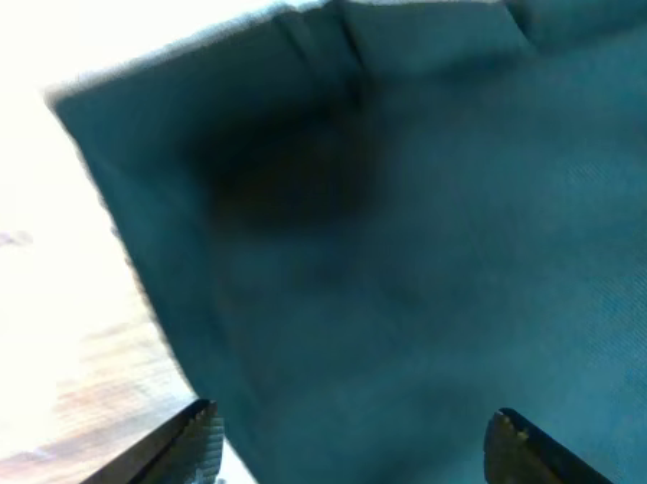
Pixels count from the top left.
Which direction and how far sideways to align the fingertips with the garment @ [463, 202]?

The TCP must translate sideways to align with the garment @ [463, 202], by 31mm right.

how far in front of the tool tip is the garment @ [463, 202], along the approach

Counting only the direction the gripper points, the garment @ [463, 202] is ahead of the jaw tips by 56mm.

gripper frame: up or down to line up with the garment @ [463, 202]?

In the tool frame, pointing straight at the garment @ [463, 202] requires the gripper to move up.

